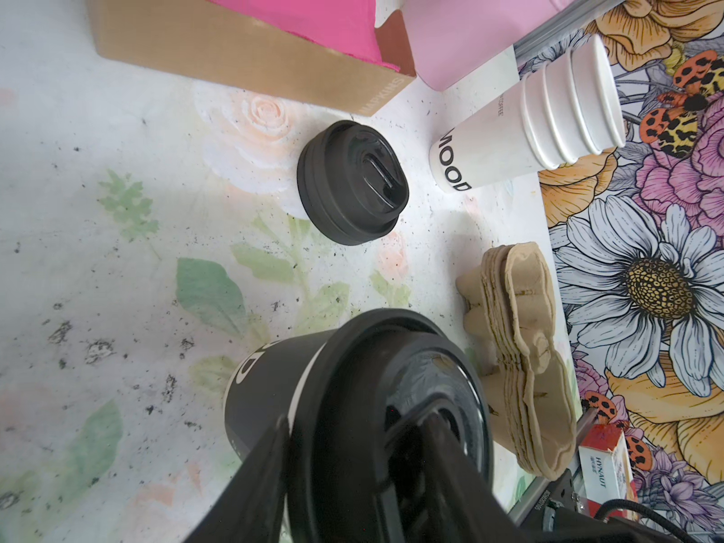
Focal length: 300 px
Estimate depth: point (151, 288). Answer in inches. -> Close to 6.2 in.
Estimate depth: point (316, 225). Answer in inches. -> Close to 9.1 in.
Estimate depth: point (601, 311). Answer in inches. -> Close to 24.0 in.
Estimate depth: point (407, 476). Answer in inches. -> Close to 3.4 in.
Estimate depth: point (88, 422). Answer in inches. -> Close to 5.4 in.
Estimate depth: point (108, 277). Answer in inches. -> Close to 5.8 in.
What's the camera's distance to point (306, 155)? Answer in inches. -> Looks like 8.7 in.
Distance between point (601, 311) and point (316, 225) please
Answer in inches. -> Around 25.3 in.
